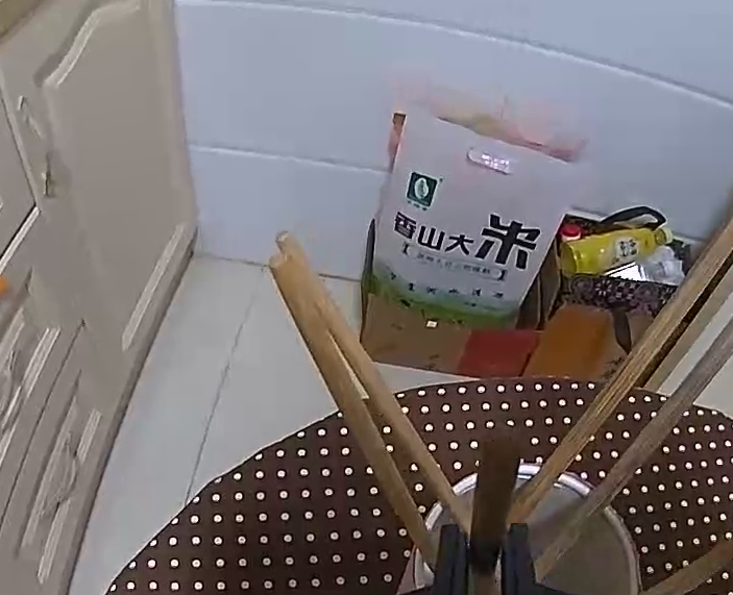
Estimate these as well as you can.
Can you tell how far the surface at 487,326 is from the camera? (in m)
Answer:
1.045m.
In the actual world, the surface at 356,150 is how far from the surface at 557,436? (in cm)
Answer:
78.2cm.
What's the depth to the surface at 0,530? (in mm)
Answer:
649mm.
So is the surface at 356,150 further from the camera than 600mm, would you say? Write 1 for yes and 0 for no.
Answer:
1
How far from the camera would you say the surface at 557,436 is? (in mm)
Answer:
338mm.
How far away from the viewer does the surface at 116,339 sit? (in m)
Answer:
0.971m.
